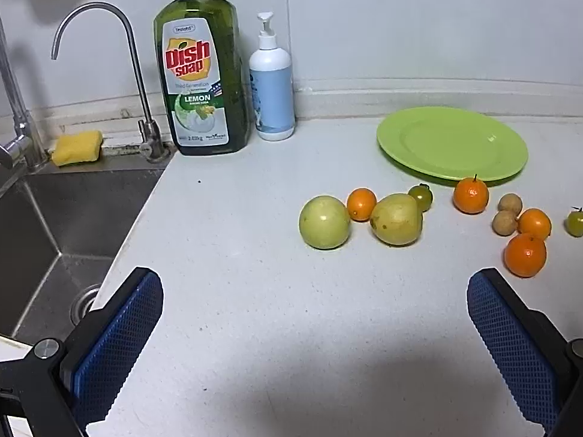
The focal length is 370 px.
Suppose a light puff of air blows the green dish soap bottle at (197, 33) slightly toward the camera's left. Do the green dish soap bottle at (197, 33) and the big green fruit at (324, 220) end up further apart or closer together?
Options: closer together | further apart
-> further apart
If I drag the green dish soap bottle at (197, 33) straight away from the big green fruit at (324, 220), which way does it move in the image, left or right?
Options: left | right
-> left
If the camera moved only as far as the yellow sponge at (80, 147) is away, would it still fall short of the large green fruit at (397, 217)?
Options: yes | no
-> no
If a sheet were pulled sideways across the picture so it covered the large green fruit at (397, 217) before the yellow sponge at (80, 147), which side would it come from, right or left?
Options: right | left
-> right
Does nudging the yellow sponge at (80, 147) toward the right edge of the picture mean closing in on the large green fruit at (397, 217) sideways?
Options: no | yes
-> yes
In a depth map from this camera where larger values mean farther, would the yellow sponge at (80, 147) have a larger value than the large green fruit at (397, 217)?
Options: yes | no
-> yes
